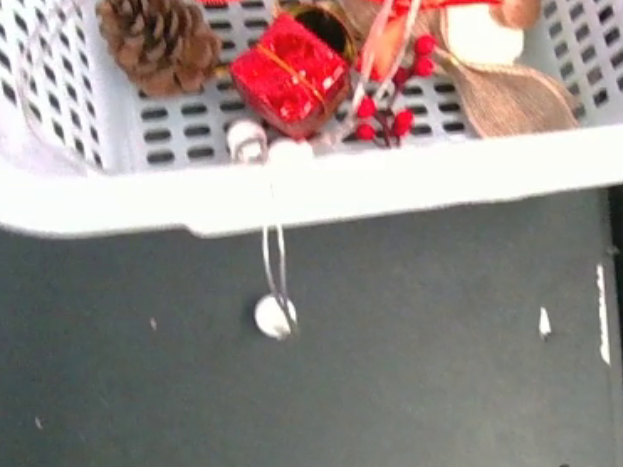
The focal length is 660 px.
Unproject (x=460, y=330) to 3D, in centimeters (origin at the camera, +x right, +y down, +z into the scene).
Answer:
(6.4, 4.1, 27.4)

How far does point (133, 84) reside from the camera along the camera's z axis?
0.281m

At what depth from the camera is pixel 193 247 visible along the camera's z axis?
27.2 cm

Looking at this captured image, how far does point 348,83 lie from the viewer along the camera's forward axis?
0.265 m

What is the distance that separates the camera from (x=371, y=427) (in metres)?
0.258

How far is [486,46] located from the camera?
288 millimetres

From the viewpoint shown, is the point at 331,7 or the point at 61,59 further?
the point at 331,7

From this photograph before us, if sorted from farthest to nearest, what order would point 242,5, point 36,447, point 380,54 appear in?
point 242,5, point 380,54, point 36,447

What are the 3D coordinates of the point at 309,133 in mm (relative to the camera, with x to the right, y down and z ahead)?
(0, -40, 270)

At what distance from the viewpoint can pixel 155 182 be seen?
0.168 m

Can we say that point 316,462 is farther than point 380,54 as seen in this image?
No

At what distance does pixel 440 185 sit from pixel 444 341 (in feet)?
0.372

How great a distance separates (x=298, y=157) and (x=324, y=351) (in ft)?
0.258

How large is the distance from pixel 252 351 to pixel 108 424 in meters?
0.059

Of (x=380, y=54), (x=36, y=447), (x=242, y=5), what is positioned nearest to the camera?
(x=36, y=447)

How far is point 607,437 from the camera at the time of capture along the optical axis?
0.876 ft

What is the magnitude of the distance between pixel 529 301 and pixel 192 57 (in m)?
0.172

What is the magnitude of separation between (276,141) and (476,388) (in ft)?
0.427

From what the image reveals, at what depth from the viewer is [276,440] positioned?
253mm

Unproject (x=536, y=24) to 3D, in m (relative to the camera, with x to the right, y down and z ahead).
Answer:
(0.106, -0.098, 0.306)

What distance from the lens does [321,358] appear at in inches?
10.39

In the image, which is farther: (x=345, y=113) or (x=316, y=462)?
(x=345, y=113)
